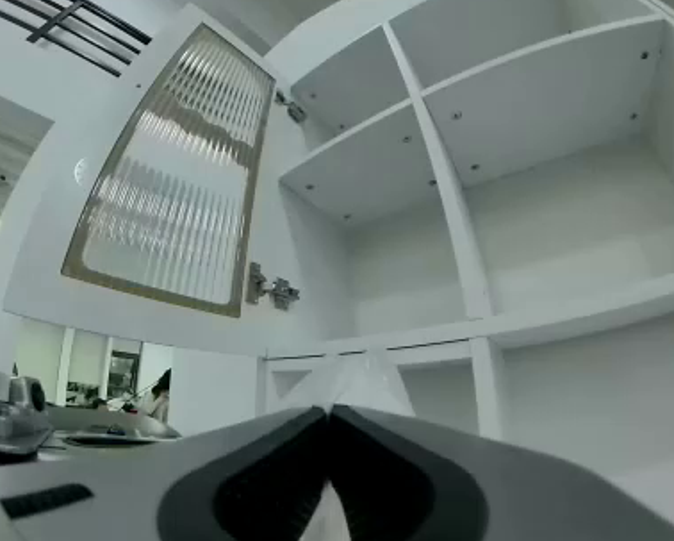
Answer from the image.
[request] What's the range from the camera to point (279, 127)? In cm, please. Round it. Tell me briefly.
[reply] Point (279, 127) lies at roughly 52 cm from the camera.
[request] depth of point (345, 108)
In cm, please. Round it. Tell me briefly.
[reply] From the lens, point (345, 108) is about 61 cm away.
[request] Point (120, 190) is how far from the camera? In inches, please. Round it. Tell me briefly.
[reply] Along the camera's viewing axis, point (120, 190) is 10 in out.
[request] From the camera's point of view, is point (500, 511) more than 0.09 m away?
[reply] No
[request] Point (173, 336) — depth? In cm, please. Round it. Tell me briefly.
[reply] Point (173, 336) appears at a camera distance of 26 cm.
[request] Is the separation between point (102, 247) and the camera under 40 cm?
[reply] Yes
